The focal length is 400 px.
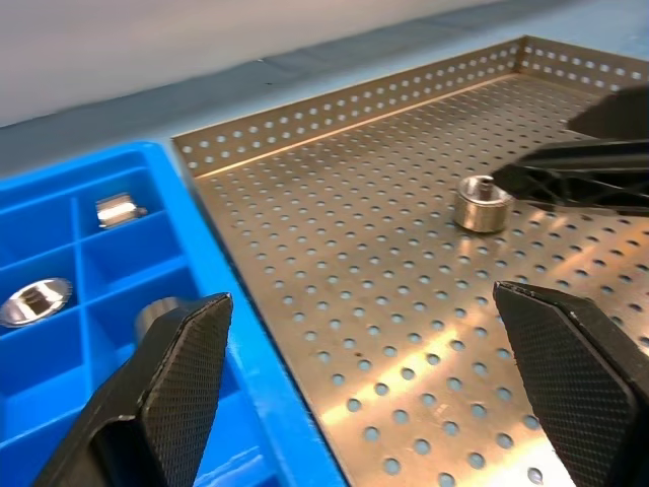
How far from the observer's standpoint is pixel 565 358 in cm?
7.5

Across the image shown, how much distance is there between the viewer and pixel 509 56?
0.439m

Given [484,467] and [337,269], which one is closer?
[484,467]

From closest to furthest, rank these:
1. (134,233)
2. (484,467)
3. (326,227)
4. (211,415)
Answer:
(211,415), (484,467), (134,233), (326,227)

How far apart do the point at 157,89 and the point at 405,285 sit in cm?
44.7

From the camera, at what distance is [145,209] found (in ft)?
0.884

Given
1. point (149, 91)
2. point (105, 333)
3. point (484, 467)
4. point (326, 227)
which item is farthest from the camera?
point (149, 91)

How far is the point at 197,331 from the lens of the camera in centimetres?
8.2

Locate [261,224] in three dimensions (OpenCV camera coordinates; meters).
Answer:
(-0.046, -0.015, 0.291)

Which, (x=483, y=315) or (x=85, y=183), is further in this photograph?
(x=85, y=183)

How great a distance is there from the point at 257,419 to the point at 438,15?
707mm

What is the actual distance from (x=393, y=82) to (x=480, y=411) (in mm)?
317

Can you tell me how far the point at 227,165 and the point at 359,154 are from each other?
0.117m

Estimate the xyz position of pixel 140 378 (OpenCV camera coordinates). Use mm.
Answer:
(-30, 22, 66)

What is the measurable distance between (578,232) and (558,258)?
29 millimetres

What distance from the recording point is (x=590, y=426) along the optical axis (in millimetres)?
68

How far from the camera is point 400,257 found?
25.4 centimetres

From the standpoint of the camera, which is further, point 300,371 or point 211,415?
point 300,371

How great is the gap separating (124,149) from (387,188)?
0.191 m

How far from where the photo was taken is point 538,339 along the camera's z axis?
8.5cm

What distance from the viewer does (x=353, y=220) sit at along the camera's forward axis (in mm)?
286

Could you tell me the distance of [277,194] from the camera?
31.8 cm

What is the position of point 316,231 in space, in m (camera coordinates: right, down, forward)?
(-0.005, -0.010, 0.281)
